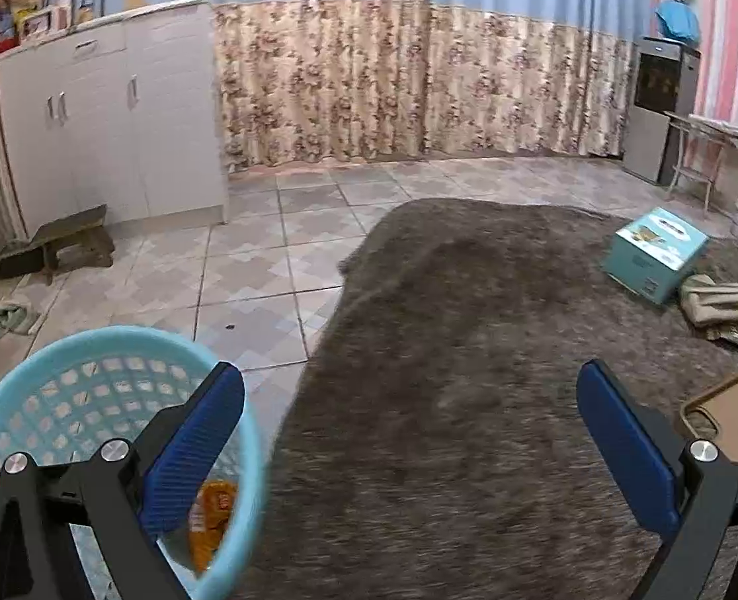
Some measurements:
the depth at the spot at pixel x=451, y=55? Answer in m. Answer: The spot at pixel x=451, y=55 sits 2.01 meters from the camera.
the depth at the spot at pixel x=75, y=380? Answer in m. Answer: The spot at pixel x=75, y=380 sits 0.29 meters from the camera.
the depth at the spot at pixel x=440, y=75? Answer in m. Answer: The spot at pixel x=440, y=75 sits 2.07 meters from the camera.
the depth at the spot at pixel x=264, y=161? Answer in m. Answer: The spot at pixel x=264, y=161 sits 2.14 meters from the camera.
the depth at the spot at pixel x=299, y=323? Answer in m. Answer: The spot at pixel x=299, y=323 sits 1.13 meters from the camera.
